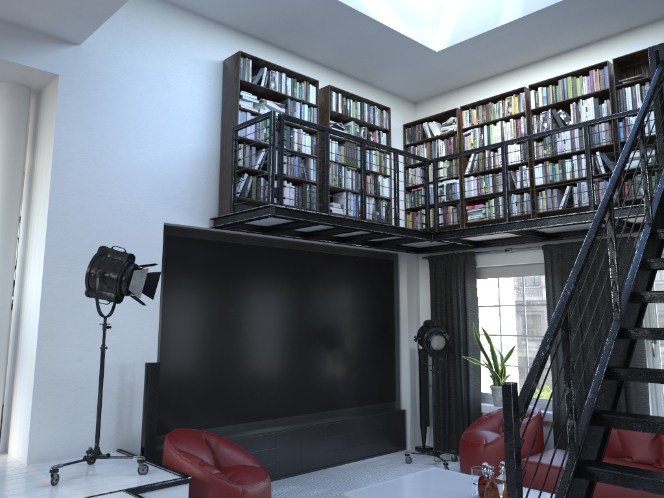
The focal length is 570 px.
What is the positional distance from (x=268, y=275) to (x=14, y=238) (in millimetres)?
2367

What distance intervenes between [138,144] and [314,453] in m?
3.61

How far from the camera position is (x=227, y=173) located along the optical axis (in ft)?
18.0

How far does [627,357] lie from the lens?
273 cm

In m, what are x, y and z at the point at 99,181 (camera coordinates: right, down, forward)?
(-1.93, -0.37, 4.78)

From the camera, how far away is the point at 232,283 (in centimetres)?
570

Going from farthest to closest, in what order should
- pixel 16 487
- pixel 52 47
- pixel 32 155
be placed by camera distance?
pixel 32 155 > pixel 52 47 > pixel 16 487

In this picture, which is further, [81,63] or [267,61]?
[267,61]

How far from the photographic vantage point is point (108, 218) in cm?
480

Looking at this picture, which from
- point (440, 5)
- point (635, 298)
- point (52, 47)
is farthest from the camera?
point (440, 5)

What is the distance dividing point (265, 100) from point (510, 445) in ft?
14.6

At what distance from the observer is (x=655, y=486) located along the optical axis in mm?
2063

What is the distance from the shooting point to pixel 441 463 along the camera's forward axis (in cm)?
636

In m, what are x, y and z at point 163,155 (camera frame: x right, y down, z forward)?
(-1.53, -0.64, 5.21)

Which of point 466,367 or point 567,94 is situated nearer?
point 567,94

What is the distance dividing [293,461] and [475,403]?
2209mm

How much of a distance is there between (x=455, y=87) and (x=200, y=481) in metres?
5.52

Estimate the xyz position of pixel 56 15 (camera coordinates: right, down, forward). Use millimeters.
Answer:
(-2083, -1586, 4337)

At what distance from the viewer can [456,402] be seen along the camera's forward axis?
268 inches

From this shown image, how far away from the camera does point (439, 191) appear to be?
280 inches

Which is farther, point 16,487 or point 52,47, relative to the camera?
point 52,47

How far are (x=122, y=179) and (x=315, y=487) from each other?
3.35m

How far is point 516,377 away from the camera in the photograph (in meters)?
6.56
